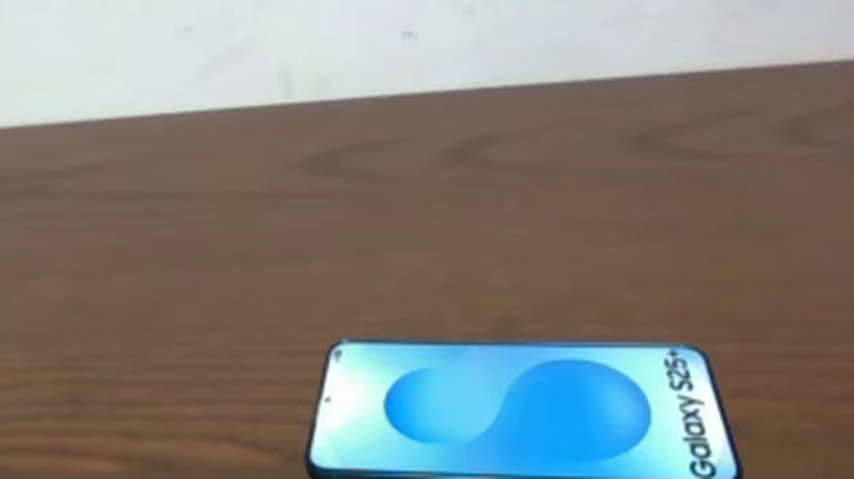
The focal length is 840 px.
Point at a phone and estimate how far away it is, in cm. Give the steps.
Position in the image: (490, 415)
Edge pixels: (318, 412), (727, 422)
Span in pixels = sqrt((727 - 318)^2 + (422 - 412)^2) = 409 px
Real span ≈ 15.8 cm
Depth = focal length * real span / span in pixels = 840 * 15.8 / 409 = 32.4 cm
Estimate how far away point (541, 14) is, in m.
0.575
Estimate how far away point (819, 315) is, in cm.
36.8
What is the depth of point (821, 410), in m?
0.322
